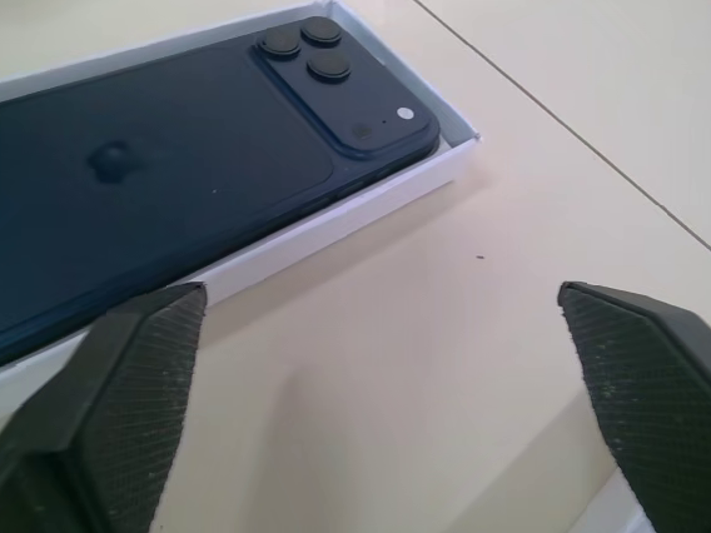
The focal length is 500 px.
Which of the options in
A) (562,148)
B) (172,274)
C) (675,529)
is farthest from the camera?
(562,148)

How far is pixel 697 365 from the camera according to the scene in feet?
0.21

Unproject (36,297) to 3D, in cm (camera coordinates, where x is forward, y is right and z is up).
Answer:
(12.0, -7.9, -0.8)

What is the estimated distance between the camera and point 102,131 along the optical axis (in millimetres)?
153

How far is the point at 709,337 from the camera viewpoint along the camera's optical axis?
0.07 meters

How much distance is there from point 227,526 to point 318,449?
3.1cm

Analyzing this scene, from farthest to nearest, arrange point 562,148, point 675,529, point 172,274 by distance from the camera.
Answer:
point 562,148 > point 172,274 > point 675,529

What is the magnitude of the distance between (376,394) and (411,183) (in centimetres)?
7.6

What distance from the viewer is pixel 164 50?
0.18m

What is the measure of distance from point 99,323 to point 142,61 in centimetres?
13.7

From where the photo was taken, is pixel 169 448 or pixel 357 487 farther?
pixel 357 487

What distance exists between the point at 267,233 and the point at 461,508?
97 millimetres

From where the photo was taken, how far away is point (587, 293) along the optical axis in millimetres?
93

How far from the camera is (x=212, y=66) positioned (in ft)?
0.58

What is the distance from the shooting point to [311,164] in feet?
0.53

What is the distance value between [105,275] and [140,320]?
6.5 cm

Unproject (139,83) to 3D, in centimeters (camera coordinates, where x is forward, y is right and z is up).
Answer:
(16.7, -7.4, 6.3)

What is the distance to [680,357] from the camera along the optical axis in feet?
0.22

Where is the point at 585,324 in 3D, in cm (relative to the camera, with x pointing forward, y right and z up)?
(9.4, 4.3, -1.1)

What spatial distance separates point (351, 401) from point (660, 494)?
9.1 cm

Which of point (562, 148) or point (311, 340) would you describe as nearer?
point (311, 340)

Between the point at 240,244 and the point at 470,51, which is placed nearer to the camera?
the point at 240,244

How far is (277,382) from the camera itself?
14.8cm
